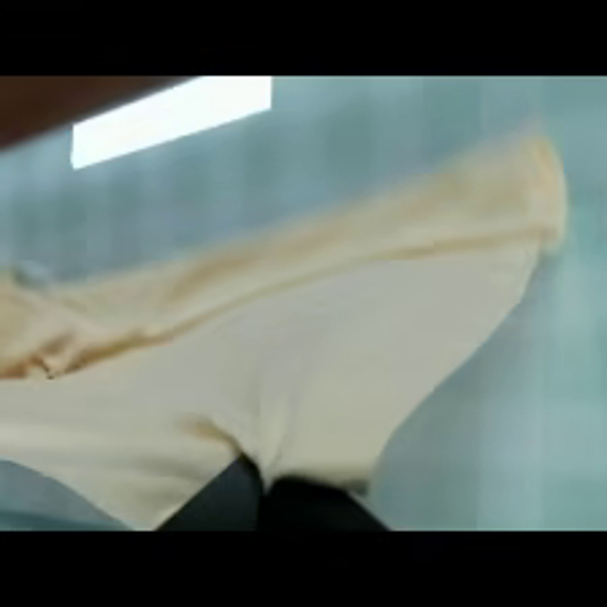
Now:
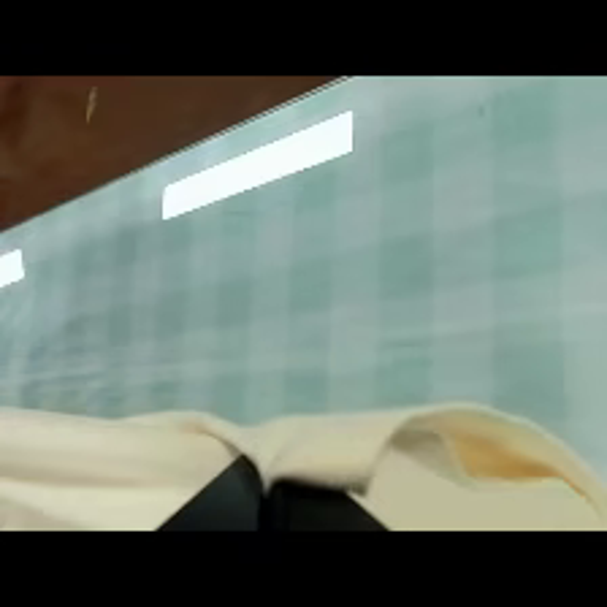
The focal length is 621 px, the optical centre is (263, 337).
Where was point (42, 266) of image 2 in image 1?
out of view
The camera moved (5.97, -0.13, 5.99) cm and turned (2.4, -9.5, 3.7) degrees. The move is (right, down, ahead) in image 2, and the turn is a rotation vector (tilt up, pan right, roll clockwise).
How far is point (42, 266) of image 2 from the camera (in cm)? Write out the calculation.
Match in image 1: out of view, so can't triangulate
Estimated depth ~ 73.8 cm
